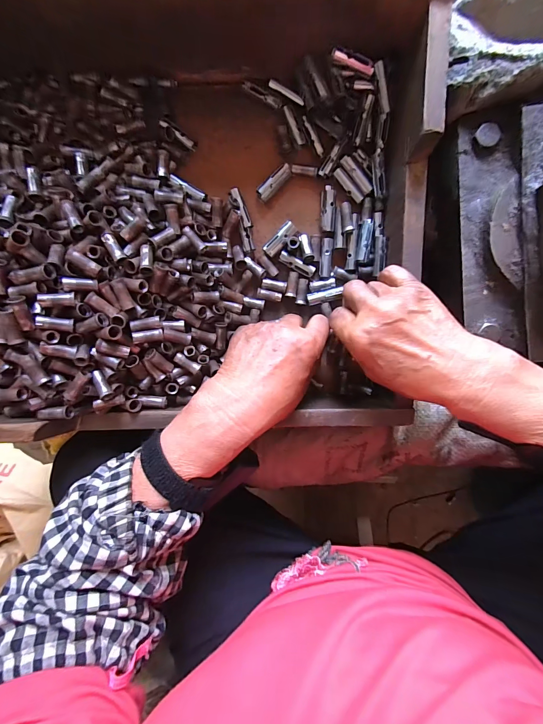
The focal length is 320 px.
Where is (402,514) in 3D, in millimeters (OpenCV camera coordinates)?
(305, 355, 758)

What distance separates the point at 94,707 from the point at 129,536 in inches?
3.77

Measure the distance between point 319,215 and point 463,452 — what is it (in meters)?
0.277

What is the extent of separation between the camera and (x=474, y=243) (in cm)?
28.7

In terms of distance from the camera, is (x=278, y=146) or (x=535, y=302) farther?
(x=278, y=146)

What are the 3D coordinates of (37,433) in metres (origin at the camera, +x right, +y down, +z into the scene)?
(-0.188, 0.057, 0.262)

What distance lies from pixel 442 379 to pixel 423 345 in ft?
0.089

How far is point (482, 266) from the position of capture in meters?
0.288

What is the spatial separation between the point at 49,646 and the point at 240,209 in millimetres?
370

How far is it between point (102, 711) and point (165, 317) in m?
0.273

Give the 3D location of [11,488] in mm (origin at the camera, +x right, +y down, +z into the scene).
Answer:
(-416, 202, 520)

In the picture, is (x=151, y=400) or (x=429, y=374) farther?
(x=151, y=400)

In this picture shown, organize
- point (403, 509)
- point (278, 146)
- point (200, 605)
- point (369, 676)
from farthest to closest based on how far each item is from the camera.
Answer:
point (403, 509) > point (200, 605) > point (278, 146) > point (369, 676)

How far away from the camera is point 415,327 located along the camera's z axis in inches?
9.37

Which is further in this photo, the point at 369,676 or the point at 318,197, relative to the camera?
the point at 318,197

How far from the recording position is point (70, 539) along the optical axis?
0.243 metres

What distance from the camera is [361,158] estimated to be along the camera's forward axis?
301 mm

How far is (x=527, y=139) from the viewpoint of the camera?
10.09 inches

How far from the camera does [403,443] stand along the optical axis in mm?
325

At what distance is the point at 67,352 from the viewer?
25.6 centimetres

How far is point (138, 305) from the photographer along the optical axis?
0.896 feet

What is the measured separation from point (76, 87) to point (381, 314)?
333 mm

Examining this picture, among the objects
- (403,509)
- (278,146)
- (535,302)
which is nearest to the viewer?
(535,302)
